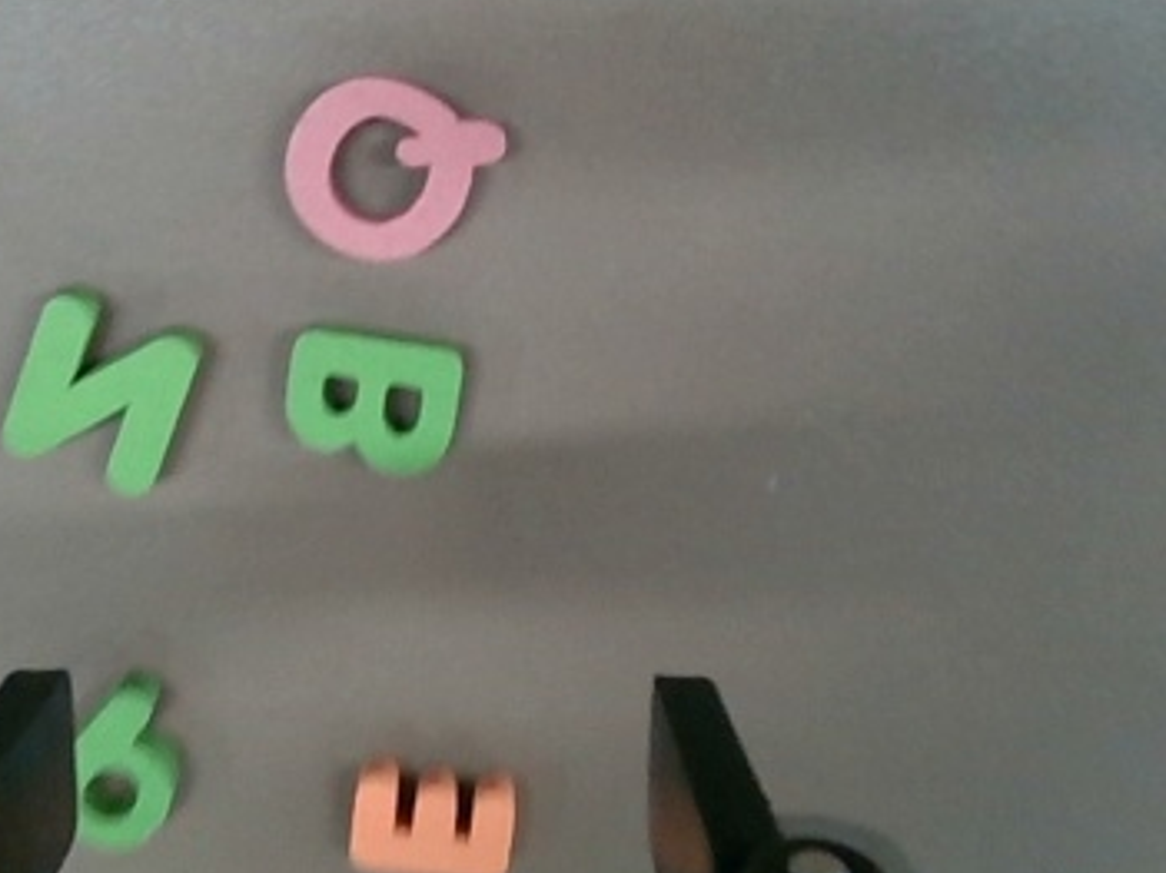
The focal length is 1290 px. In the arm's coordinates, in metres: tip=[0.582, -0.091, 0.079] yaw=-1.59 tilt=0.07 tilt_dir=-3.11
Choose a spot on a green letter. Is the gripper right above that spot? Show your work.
Green letter: at (64, 403)
Where the gripper would land: (384, 534)
Error right in the picture ≈ -0.058 m
Error up in the picture ≈ 0.029 m
Picture right, in the arm's axes = (cos(yaw), sin(yaw)) = (cos(-1.59), sin(-1.59)) = (-0.019, -1.000)
Picture up, in the arm's axes = (-sin(yaw), cos(yaw)) = (1.000, -0.019)
Move = error right × picture right + error up × picture up = -0.058 × (-0.019, -1.000) + 0.029 × (1.000, -0.019) = (0.030, 0.057) m
Target = tip + move = (0.582, -0.091) + (0.030, 0.057) = (0.612, -0.034) m
Distance to move = √(0.030² + 0.057²) = 0.064 m
Lined up (within 0.02 m)? 0.064 ≥ 0.02, so no
